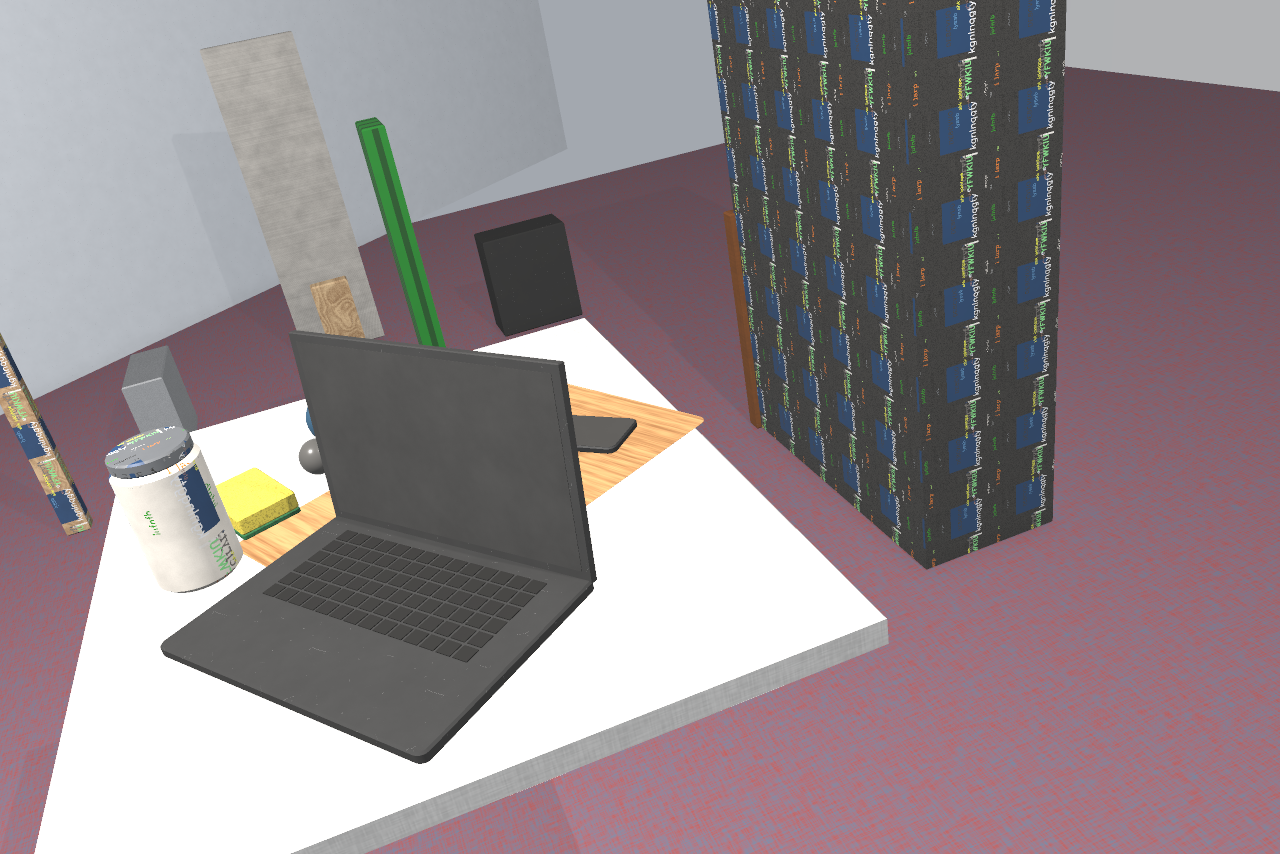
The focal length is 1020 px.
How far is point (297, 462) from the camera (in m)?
1.240
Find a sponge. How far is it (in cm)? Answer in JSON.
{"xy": [256, 502], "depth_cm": 110.7}
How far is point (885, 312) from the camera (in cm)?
196.4
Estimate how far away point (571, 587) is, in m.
0.898
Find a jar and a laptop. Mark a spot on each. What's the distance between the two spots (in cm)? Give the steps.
Jar: pixel (174, 509), depth ≈ 97.3 cm
Laptop: pixel (413, 545), depth ≈ 100.4 cm
Offset across the image ≈ 22.5 cm
Depth offset = 100.4 - 97.3 = 3.1 cm
Total distance = √(offset across the image² + depth offset²) = √(22.5² + 3.1²) = 22.7 cm
